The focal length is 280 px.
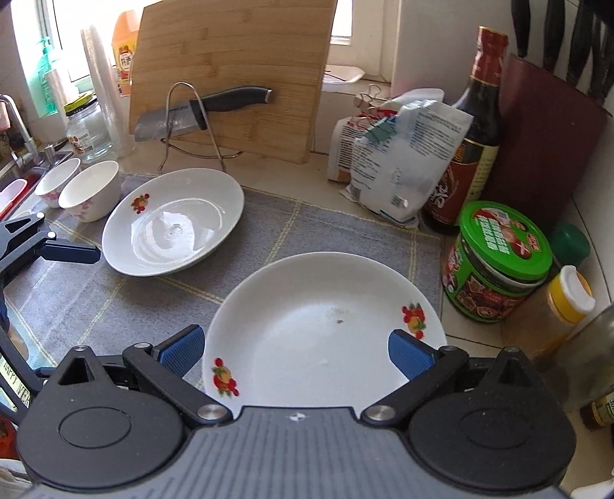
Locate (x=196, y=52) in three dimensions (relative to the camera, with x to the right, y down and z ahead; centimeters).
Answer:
(-14.2, -29.9, 30.3)

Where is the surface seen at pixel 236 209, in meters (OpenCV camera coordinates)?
(-0.069, -0.061, 0.311)

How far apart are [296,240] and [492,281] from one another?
0.677 feet

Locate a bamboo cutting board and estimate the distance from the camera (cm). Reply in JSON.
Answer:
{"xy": [230, 77], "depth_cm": 30.5}

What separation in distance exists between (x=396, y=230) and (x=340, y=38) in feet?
1.104

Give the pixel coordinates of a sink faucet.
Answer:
[27,137]

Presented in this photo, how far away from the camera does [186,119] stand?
0.351m

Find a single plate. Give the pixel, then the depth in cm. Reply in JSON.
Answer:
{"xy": [172, 222], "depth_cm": 33.4}

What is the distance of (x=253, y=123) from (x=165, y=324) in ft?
0.833

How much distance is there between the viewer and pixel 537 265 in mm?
185

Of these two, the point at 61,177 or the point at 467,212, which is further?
the point at 61,177

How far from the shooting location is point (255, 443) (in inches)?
1.86

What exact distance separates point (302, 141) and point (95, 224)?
324mm

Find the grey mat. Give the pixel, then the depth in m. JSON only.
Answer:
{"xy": [307, 230], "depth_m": 0.326}

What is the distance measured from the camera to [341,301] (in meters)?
0.253

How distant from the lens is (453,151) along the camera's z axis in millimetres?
233

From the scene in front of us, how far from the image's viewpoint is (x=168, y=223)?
0.334 meters

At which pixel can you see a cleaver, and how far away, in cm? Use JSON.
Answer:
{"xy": [172, 119], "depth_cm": 36.1}

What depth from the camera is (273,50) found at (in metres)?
0.268

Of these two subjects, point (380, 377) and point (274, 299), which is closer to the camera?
point (380, 377)

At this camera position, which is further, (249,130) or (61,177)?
(61,177)

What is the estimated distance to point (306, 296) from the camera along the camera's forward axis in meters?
0.255
